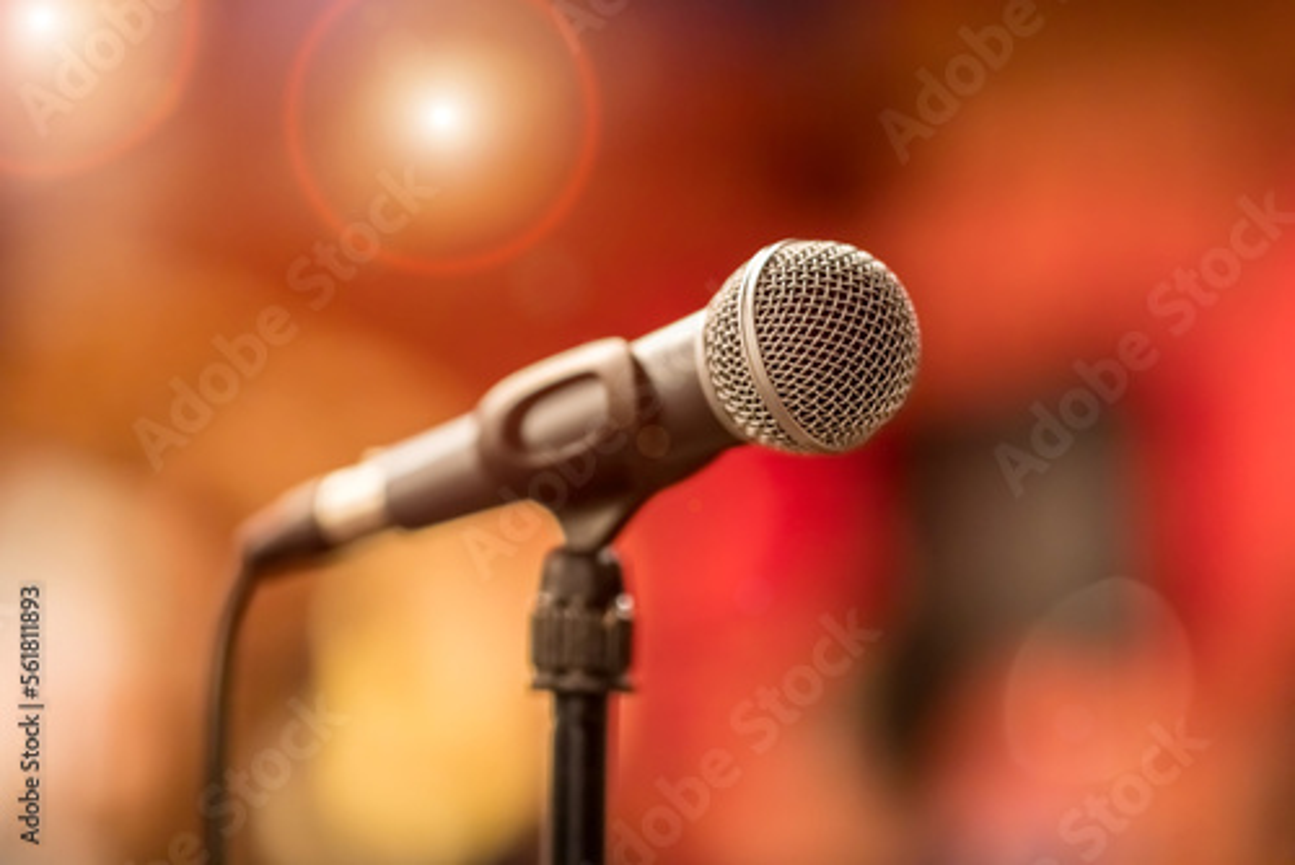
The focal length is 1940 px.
Q1. How much is the width of the microphone grille? A rough figure will do.
A1. 5 cm

Q2. What's the spatial distance between the microphone grille located at (809, 348) and the microphone located at (641, 407)? A rough figure will do.
A2. 5 cm

